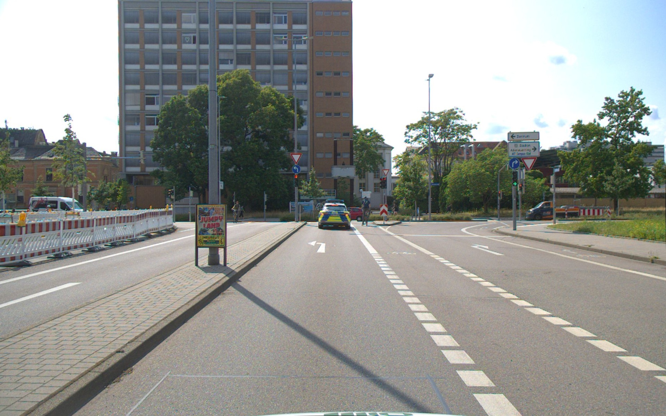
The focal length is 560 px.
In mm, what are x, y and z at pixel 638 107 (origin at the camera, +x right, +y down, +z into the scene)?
(36736, -11300, 68683)

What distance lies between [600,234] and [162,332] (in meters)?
23.2

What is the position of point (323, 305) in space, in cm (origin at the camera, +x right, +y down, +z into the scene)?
(-22, 147, 861)

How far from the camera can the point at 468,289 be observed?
10469 millimetres

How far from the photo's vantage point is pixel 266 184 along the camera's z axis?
78685 millimetres

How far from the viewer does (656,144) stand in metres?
68.1

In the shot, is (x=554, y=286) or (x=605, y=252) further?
(x=605, y=252)

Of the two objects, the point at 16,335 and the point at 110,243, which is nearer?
the point at 16,335

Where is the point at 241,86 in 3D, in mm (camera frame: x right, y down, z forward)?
(-13462, -15669, 77982)

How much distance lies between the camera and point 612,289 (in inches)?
418

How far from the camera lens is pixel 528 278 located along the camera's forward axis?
39.9 ft

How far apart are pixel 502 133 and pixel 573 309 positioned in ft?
77.9

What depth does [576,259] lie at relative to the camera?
53.9 feet

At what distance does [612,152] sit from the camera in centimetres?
6723

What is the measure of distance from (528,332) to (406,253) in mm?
10301

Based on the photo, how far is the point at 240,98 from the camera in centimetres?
7657

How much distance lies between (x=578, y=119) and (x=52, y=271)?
6976cm

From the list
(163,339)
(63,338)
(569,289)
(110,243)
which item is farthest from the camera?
(110,243)

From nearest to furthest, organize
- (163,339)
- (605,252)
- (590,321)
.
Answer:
(163,339) → (590,321) → (605,252)

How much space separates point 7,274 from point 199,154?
6315cm

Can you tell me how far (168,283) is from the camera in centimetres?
950

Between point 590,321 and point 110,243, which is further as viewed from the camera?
point 110,243

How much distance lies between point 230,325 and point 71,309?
260cm
